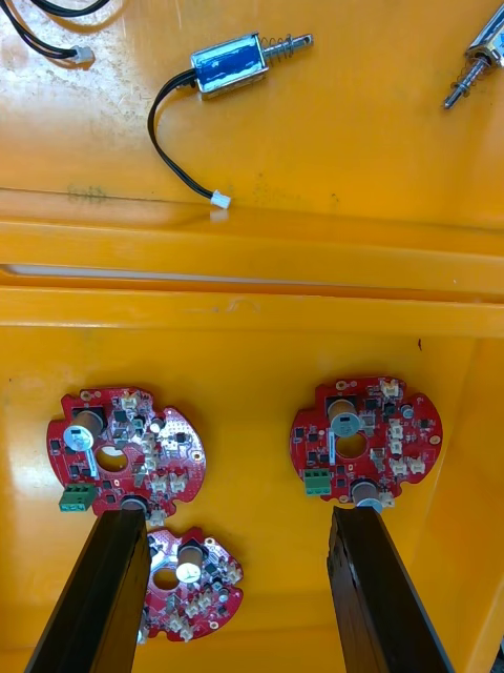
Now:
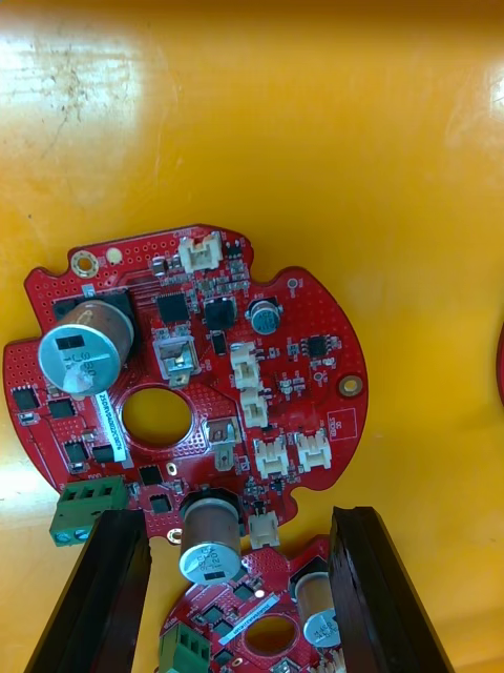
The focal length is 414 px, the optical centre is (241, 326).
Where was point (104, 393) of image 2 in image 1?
[89, 446]
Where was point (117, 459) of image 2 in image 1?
[92, 475]
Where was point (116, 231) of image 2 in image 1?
[100, 381]
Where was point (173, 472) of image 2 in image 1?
[117, 484]
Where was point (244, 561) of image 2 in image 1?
[153, 534]
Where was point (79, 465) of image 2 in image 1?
[75, 475]
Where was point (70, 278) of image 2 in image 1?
[79, 400]
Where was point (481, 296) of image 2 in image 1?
[275, 417]
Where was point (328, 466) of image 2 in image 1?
[182, 491]
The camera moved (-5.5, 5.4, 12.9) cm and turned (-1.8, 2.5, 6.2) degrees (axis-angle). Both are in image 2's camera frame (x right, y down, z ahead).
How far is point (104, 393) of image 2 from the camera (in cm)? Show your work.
Match in image 1: (89, 446)
Lens distortion: small
Without the rotation = (89, 446) rotated by (1.8, -2.5, -6.2) degrees = (83, 451)
Shift in y = 451 - 393 = 58 px
Pixels from centre = 451 - 326 = 125 px
Depth = (focal length · move down - pixels from centre · move ahead) / shift = (414 · 5.4 - 125 · 12.9) / 58 = (2235.6 - 1612.5) / 58 = 623.1 / 58 = 10.7 cm
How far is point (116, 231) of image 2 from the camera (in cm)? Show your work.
Match in image 1: (100, 381)
Lens distortion: small
Without the rotation = (100, 381) rotated by (1.8, -2.5, -6.2) degrees = (86, 385)
Shift in y = 385 - 231 = 154 px
Pixels from centre = 385 - 326 = 59 px
Depth = (focal length · move down - pixels from centre · move ahead) / shift = (414 · 5.4 - 59 · 12.9) / 154 = (2235.6 - 761.1) / 154 = 1474.5 / 154 = 9.6 cm
